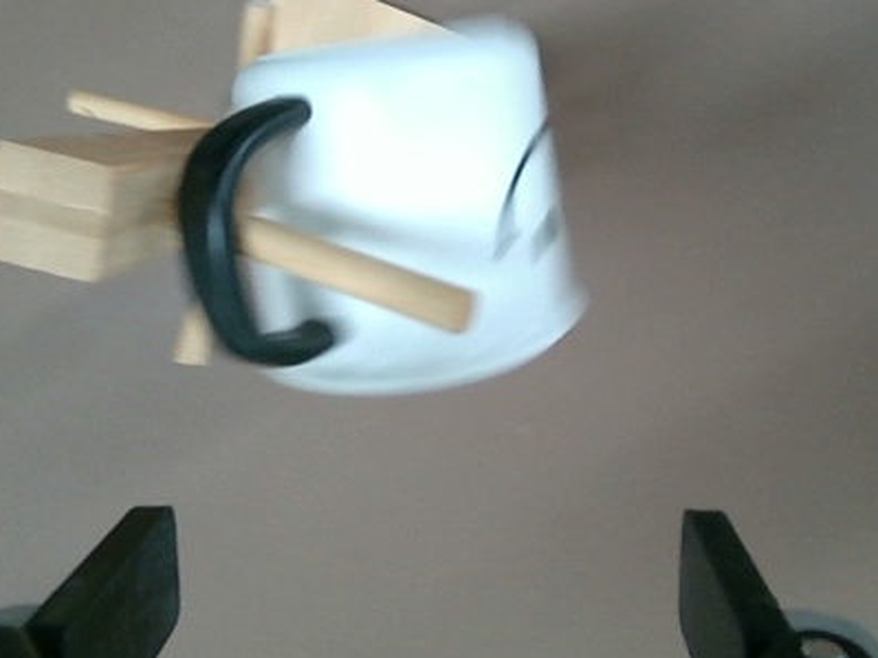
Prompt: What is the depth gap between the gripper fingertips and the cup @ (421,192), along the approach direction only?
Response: ~6.2 cm

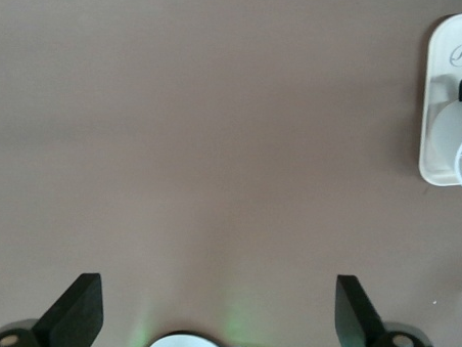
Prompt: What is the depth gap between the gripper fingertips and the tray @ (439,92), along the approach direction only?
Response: ~33.1 cm

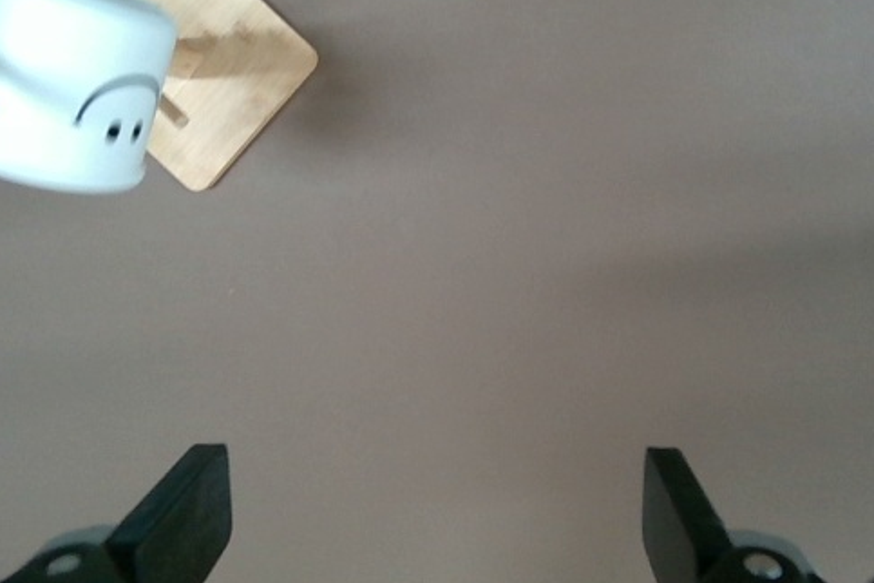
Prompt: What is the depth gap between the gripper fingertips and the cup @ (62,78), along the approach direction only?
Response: ~15.5 cm

